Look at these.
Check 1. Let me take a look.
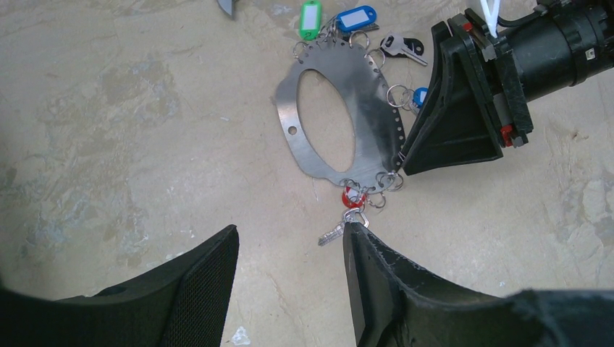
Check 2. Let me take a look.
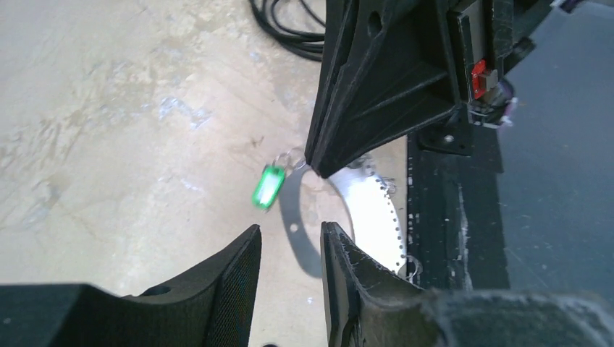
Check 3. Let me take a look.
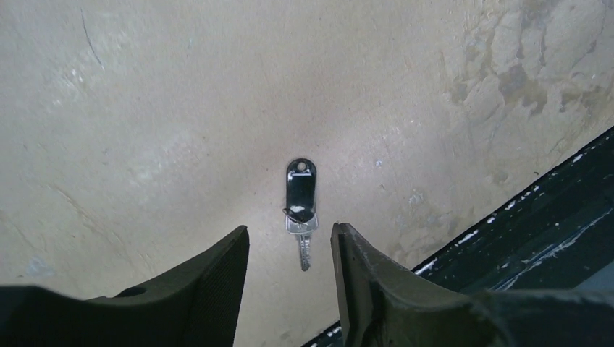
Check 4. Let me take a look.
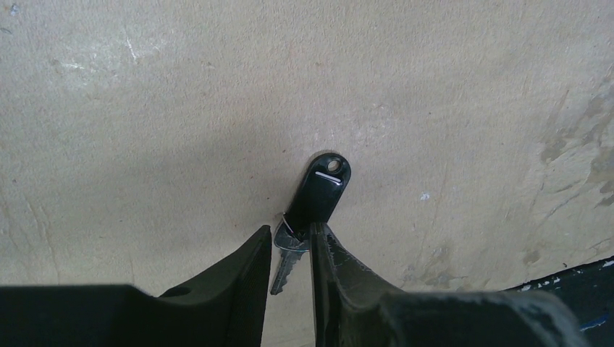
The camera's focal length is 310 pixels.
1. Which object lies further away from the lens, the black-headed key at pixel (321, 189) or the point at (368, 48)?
The black-headed key at pixel (321, 189)
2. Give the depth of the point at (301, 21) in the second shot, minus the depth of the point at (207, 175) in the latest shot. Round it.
29 cm
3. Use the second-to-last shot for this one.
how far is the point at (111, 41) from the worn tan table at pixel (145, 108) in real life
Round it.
4 cm
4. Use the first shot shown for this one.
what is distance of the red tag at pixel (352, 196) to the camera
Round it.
31 cm
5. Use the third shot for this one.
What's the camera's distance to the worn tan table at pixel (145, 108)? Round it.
20 cm
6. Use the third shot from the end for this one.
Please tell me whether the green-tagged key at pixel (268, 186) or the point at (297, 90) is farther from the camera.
The point at (297, 90)
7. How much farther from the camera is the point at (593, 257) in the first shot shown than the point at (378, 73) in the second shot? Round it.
16 cm
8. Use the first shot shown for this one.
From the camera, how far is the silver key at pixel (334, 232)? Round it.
30 cm
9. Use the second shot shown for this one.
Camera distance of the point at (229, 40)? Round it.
40 cm
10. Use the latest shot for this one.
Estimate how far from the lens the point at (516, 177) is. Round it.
18 cm
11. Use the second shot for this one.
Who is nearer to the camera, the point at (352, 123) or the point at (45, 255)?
The point at (352, 123)
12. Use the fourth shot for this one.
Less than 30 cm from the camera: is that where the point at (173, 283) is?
Yes
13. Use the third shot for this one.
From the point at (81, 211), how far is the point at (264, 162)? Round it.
13 cm
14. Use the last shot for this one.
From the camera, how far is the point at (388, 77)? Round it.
14 cm
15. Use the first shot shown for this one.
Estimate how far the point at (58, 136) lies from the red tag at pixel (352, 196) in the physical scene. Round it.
31 cm
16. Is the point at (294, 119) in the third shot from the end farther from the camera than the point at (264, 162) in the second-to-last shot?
Yes
